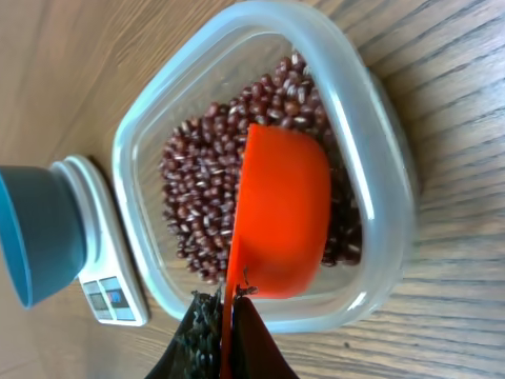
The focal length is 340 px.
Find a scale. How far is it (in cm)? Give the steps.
Pixel: (109, 283)
Edges: (71, 156), (122, 325)
Size in the image = sqrt((122 - 71)**2 + (325 - 156)**2) = 177 px
Real size ~ 21.3 cm
Distance = focal length * real size / size in the image = 340 * 21.3 / 177 = 40.9 cm
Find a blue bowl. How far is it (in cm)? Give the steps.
Pixel: (35, 208)
Edges: (24, 167), (55, 292)
Size in the image = sqrt((55 - 24)**2 + (292 - 167)**2) = 129 px
Real size ~ 14.0 cm
Distance = focal length * real size / size in the image = 340 * 14.0 / 129 = 36.9 cm
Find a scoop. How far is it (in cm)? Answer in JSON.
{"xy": [282, 216], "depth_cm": 10.6}
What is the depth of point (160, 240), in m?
0.21
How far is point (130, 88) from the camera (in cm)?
32.6
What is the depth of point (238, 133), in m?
0.17
